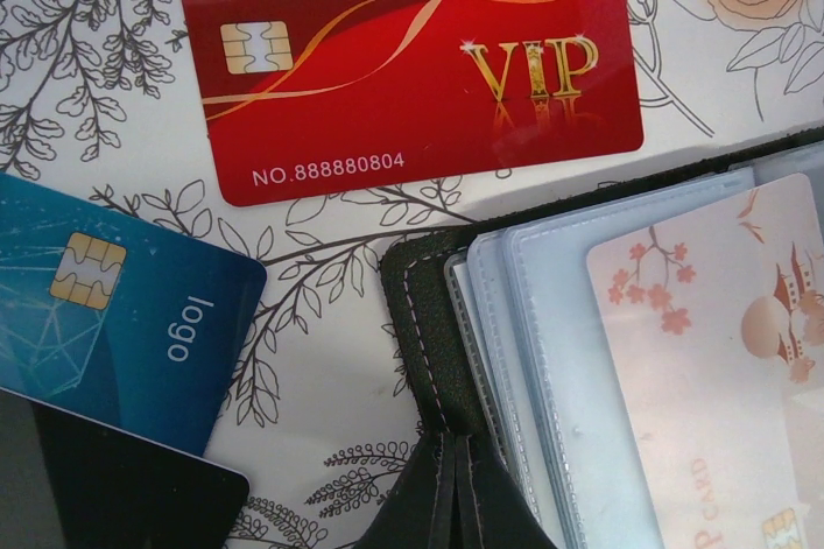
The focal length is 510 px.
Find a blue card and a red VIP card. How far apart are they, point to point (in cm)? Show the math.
Blue card: at (104, 305), depth ≈ 8.2 cm
Red VIP card: at (367, 93), depth ≈ 9.2 cm
Gap across the image ≈ 5.7 cm
Depth gap = 9.2 − 8.2 = 1.0 cm
Straight-line distance = √(gap across the image² + depth gap²) = √(5.7² + 1.0²) = 5.8 cm
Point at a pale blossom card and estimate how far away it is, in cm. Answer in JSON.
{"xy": [718, 308], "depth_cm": 10.0}
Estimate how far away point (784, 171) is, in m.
0.109
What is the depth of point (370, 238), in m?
0.094
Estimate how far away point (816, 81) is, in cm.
12.1
